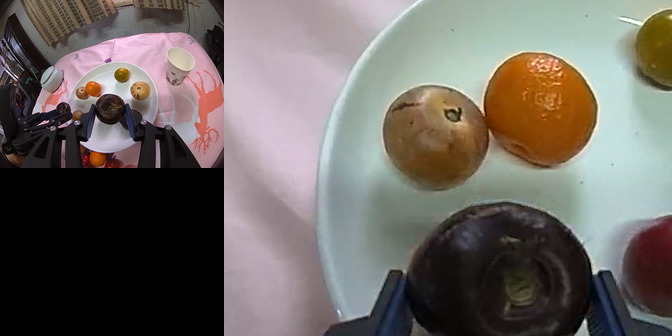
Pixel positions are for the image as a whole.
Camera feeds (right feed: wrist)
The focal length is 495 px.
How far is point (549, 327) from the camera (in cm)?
10.8
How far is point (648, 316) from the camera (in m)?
0.189
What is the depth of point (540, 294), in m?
0.110
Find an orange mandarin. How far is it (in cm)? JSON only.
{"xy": [540, 107], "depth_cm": 18.4}
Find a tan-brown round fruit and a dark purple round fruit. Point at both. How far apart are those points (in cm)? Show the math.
Tan-brown round fruit: pixel (436, 137), depth ≈ 17.9 cm
Dark purple round fruit: pixel (500, 295), depth ≈ 10.8 cm
Difference in the image plane ≈ 4.5 cm
Depth difference = 17.9 − 10.8 = 7.1 cm
Straight-line distance = √(difference in the image plane² + depth difference²) = √(4.5² + 7.1²) = 8.4 cm
